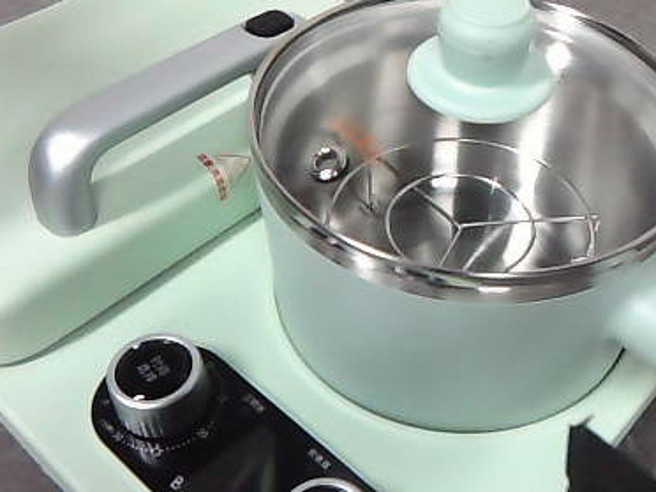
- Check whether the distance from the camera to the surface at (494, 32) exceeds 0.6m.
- No
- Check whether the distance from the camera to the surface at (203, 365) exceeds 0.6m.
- No
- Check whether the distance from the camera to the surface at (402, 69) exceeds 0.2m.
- Yes
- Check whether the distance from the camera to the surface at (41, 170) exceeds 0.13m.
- Yes
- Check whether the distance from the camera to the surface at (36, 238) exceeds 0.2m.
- Yes
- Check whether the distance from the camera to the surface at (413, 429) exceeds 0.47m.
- No
